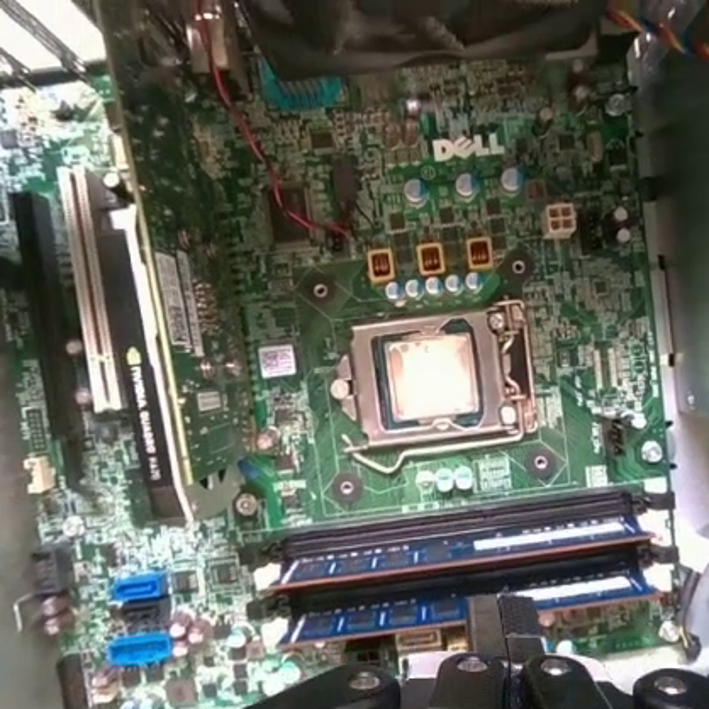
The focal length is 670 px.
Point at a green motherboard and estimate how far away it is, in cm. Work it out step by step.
Position in the image: (460, 292)
Edge pixels: (15, 373), (652, 299)
Size in pixels = sqrt((652 - 15)^2 + (373 - 299)^2) = 641 px
True size ≈ 24.3 cm
Distance = focal length * true size / size in pixels = 670 * 24.3 / 641 = 25.4 cm
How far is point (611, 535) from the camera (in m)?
0.240
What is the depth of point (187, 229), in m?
0.207
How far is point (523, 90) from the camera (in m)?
0.249
